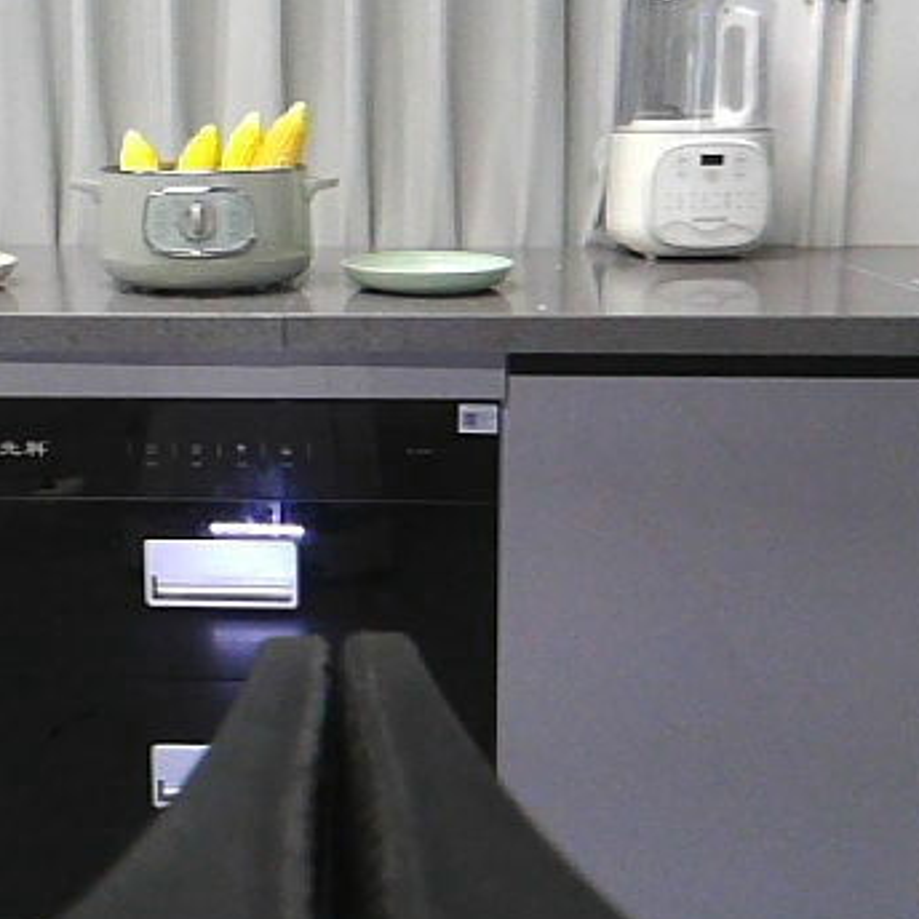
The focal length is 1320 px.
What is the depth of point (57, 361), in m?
1.385
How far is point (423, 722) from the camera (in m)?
0.098
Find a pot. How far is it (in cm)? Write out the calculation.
Location: (182, 231)
Endpoints: (204, 172), (204, 289)
Size in pixels = 289 − 172 = 117 px
Real size ≈ 12.7 cm
Distance = focal length × real size ÷ size in pixels = 1320 × 12.7 ÷ 117 = 143.3 cm
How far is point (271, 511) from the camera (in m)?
1.413
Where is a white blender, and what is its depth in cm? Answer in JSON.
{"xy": [693, 142], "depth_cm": 171.6}
